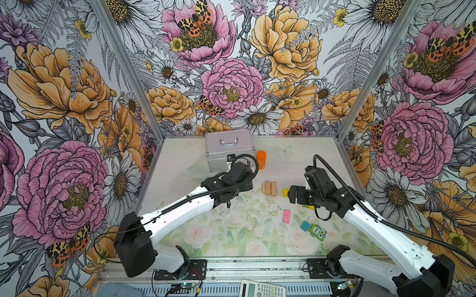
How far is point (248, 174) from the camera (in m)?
0.609
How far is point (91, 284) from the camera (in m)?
0.702
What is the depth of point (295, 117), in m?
1.169
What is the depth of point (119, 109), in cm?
86.0
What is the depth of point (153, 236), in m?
0.418
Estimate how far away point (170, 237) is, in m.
0.841
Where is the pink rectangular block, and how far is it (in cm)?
(286, 214), 90.7 cm
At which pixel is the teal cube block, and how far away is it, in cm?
(304, 226), 86.6 cm
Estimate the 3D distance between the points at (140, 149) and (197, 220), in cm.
51.1
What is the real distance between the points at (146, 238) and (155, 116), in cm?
91.1
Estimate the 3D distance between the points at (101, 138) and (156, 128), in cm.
45.5
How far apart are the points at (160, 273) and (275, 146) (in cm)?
87.2
